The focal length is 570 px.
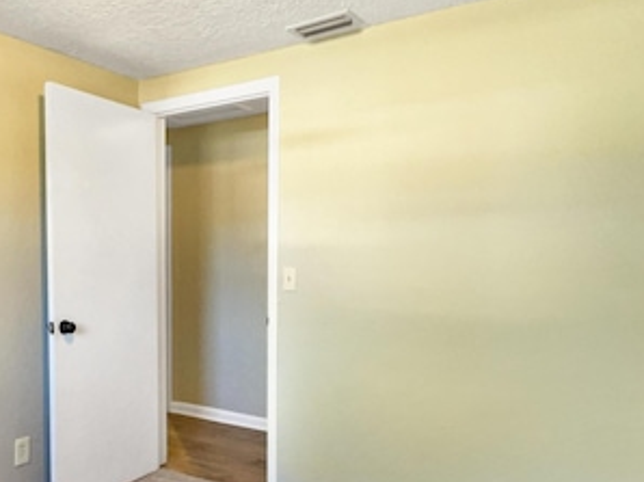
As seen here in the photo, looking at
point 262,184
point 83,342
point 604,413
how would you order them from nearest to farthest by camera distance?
point 604,413
point 83,342
point 262,184

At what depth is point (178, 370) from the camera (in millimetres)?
4548

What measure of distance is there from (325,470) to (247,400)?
170 centimetres

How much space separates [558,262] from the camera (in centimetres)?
233

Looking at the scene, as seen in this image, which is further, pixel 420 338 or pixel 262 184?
pixel 262 184

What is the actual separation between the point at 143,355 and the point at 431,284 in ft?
5.24

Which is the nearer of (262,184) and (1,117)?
(1,117)

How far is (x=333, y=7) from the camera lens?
251 cm

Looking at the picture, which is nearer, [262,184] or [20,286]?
[20,286]

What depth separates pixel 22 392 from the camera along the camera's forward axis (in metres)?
2.47

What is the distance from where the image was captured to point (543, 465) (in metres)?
2.29

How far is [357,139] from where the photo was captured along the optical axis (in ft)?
8.91

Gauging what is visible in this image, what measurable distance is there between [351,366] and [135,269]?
1.28m

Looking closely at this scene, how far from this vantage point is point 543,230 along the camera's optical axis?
2363mm

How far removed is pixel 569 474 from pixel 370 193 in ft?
4.50

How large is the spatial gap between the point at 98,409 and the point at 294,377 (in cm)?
103

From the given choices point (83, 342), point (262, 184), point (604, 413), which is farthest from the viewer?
point (262, 184)

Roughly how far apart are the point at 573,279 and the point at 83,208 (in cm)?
214

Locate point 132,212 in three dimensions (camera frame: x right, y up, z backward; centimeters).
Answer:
(-105, 15, -301)

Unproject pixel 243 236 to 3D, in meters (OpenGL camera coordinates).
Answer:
(-0.64, 0.01, -4.36)

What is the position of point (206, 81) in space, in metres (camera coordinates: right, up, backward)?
(-0.65, 0.83, -3.11)

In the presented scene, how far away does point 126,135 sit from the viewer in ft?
9.86

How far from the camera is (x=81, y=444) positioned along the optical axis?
2559 mm
